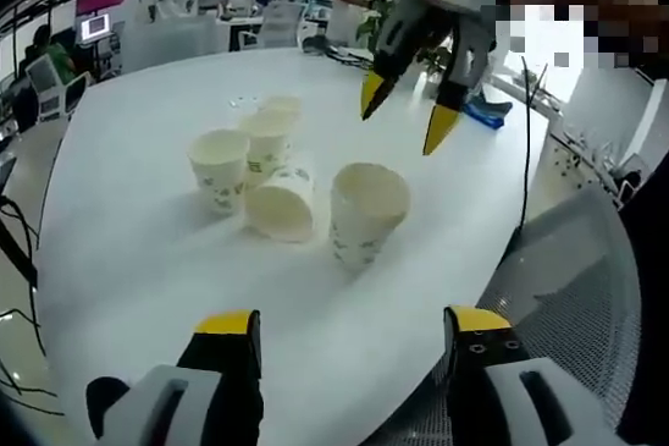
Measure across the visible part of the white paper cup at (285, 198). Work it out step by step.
Real span ≈ 7.1 cm
Edges: (245, 198), (313, 198)
Span in pixels = 313 - 245 = 68 px
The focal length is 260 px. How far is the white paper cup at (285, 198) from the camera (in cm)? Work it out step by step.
Depth = focal length × real span / span in pixels = 260 × 7.1 / 68 = 27.1 cm
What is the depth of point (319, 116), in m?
0.548
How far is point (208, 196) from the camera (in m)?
0.262
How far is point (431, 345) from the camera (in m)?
0.217
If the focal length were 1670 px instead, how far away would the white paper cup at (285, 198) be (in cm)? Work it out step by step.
Depth = focal length × real span / span in pixels = 1670 × 7.1 / 68 = 174.4 cm
